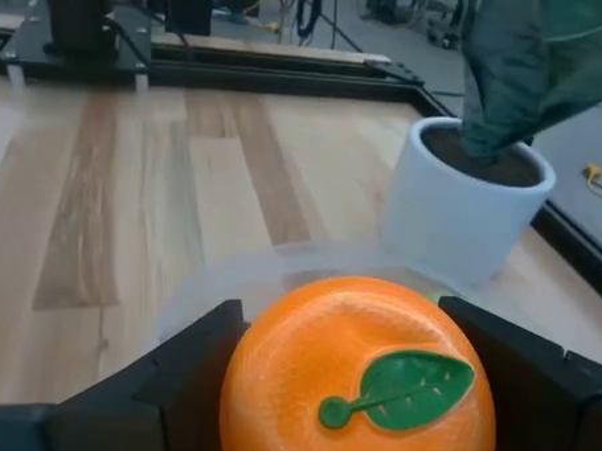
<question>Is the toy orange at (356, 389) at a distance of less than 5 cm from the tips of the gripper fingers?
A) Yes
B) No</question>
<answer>A) Yes</answer>
